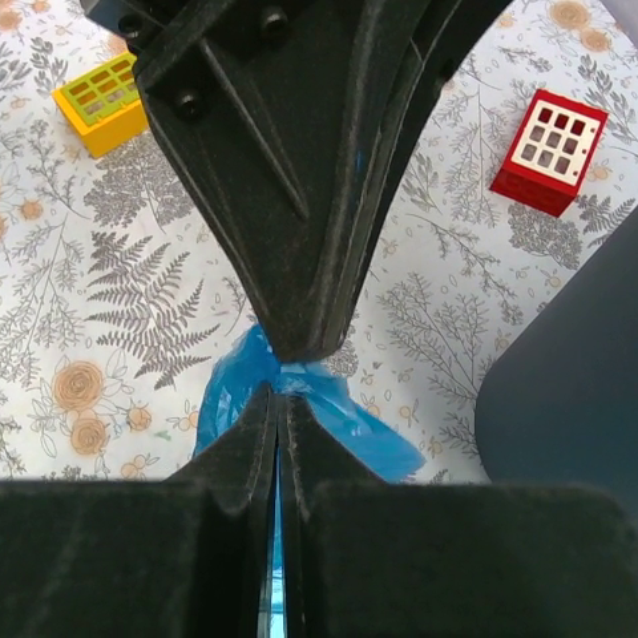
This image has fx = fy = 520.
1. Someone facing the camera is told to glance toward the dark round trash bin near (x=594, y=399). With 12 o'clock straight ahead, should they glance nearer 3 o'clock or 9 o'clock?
9 o'clock
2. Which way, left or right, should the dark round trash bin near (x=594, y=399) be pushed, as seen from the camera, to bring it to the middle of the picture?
Left
